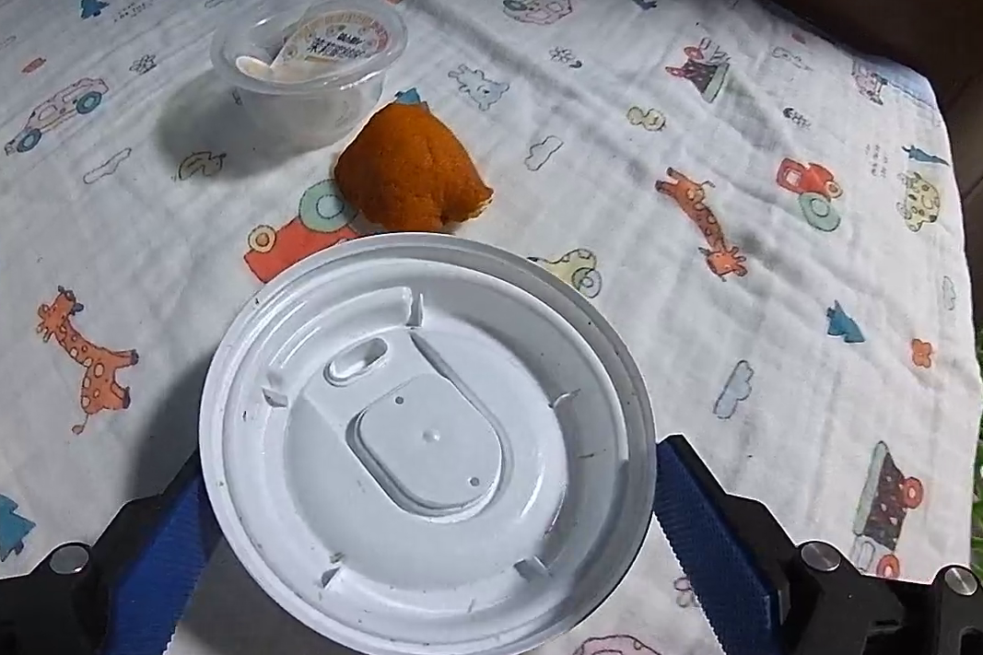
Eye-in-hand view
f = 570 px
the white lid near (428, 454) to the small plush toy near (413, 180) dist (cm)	8.5
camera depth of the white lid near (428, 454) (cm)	11.4
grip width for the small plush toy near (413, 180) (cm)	4.3
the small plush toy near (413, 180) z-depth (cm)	16.7
